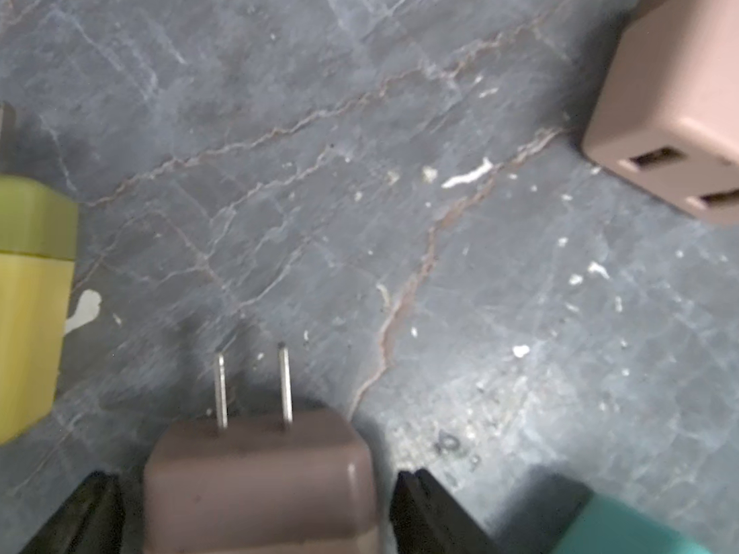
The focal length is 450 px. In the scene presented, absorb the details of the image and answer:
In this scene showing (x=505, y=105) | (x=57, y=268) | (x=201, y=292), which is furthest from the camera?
(x=505, y=105)

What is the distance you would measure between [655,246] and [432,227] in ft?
0.187

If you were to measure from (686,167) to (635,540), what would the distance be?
0.240 ft

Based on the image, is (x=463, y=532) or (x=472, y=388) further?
(x=472, y=388)

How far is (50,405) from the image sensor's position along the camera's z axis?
8.5cm

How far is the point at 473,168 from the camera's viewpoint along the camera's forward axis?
4.77 inches

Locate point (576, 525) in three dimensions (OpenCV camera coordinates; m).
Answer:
(0.043, 0.050, 0.118)

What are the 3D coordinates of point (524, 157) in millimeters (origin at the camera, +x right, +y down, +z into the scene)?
(37, -29, 125)

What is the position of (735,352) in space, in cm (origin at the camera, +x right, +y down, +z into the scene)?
(8.6, 1.6, 13.9)

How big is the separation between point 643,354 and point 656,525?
0.038m

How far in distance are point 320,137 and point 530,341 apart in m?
0.069

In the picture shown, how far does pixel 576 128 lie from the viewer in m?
0.130

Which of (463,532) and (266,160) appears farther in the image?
(266,160)

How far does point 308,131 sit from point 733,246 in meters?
0.111

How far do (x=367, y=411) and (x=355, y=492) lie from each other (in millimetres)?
28

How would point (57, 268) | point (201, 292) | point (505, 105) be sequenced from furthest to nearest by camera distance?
1. point (505, 105)
2. point (201, 292)
3. point (57, 268)

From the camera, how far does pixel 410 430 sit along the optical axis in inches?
4.49

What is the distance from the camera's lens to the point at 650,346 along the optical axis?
0.132 meters

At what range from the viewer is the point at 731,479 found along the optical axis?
0.448 ft

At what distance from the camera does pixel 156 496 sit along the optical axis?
2.95 inches

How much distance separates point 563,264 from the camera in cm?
12.7

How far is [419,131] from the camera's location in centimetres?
11.7

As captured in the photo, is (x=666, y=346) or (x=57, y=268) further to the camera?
(x=666, y=346)
